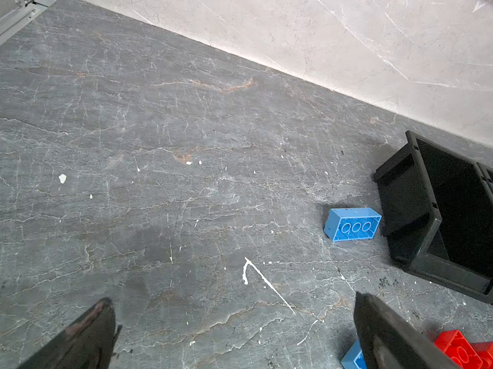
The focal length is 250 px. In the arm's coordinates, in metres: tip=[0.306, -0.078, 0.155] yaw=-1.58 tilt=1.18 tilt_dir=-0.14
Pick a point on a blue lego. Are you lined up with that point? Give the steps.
Blue lego: pixel (350, 223)
Where the gripper would land, going straight down: (186, 359)
Offset right in the picture ≈ 0.178 m
Offset up in the picture ≈ 0.126 m
Picture right, in the arm's axes = (cos(yaw), sin(yaw)) = (cos(-1.58), sin(-1.58)) = (-0.009, -1.000)
Picture up, in the arm's axes = (-sin(yaw), cos(yaw)) = (1.000, -0.009)
Move = offset right * picture right + offset up * picture up = 0.178 * (-0.009, -1.000) + 0.126 * (1.000, -0.009) = (0.124, -0.179) m
Target = tip + move = (0.306, -0.078) + (0.124, -0.179) = (0.430, -0.257) m
Distance to move = sqrt(0.124^2 + (-0.179)^2) = 0.218 m
Lined up (within 0.02 m)? 0.218 >= 0.02, so no
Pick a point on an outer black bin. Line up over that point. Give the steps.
Outer black bin: pixel (449, 232)
Where the gripper would land, going straight down: (186, 359)
Offset right in the picture ≈ 0.364 m
Offset up in the picture ≈ 0.145 m
Picture right, in the arm's axes = (cos(yaw), sin(yaw)) = (cos(-1.58), sin(-1.58)) = (-0.009, -1.000)
Picture up, in the arm's axes = (-sin(yaw), cos(yaw)) = (1.000, -0.009)
Move = offset right * picture right + offset up * picture up = 0.364 * (-0.009, -1.000) + 0.145 * (1.000, -0.009) = (0.142, -0.365) m
Target = tip + move = (0.306, -0.078) + (0.142, -0.365) = (0.448, -0.443) m
Distance to move = sqrt(0.142^2 + (-0.365)^2) = 0.392 m
Lined up before the move (within 0.02 m)? 0.392 >= 0.02, so no
